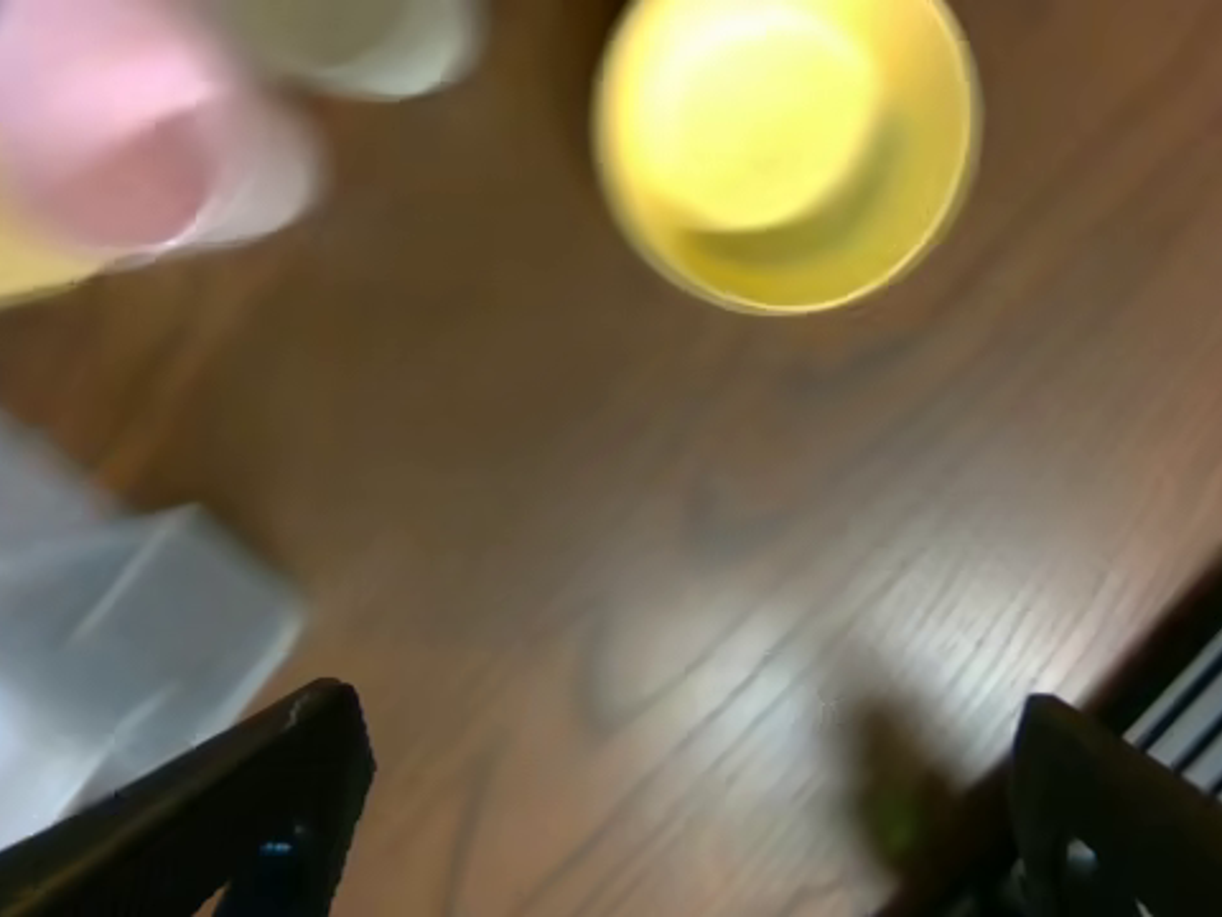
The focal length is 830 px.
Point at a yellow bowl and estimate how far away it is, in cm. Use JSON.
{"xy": [787, 138], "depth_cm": 30.6}
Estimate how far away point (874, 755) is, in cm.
36.1
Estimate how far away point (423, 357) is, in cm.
32.2
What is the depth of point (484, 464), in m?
0.331
